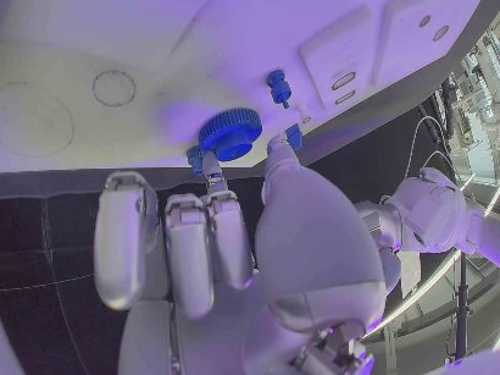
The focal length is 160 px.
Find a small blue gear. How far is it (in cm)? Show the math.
Position in the image: (229, 134)
Edge pixels: (201, 149), (260, 120)
Size in the image = sqrt((260 - 201)**2 + (149 - 120)**2) = 66 px
Actual size ~ 5.5 cm
Depth = focal length * actual size / size in the image = 160 * 5.5 / 66 = 13.3 cm
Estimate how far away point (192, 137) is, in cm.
13.8
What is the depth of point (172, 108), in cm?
9.5
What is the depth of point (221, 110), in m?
0.121
